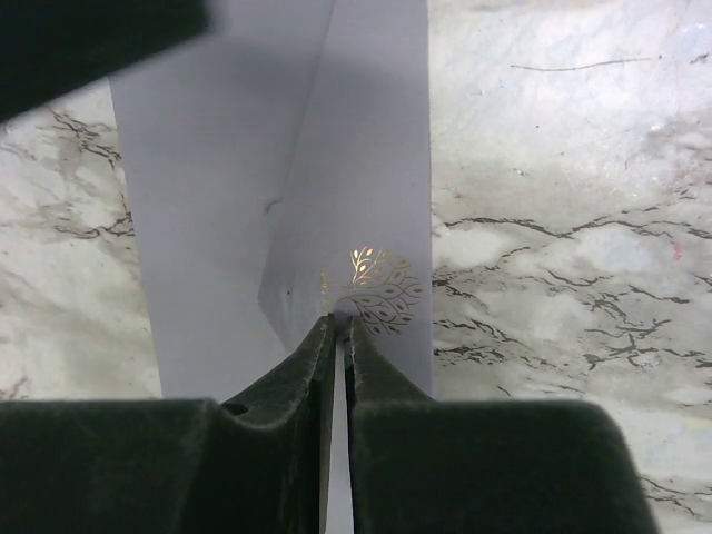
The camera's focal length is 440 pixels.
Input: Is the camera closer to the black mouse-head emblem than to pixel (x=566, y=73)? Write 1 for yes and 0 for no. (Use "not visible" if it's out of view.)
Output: not visible
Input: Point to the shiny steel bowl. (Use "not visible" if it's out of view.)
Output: not visible
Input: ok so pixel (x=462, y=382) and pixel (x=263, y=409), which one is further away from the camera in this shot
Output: Pixel (x=462, y=382).
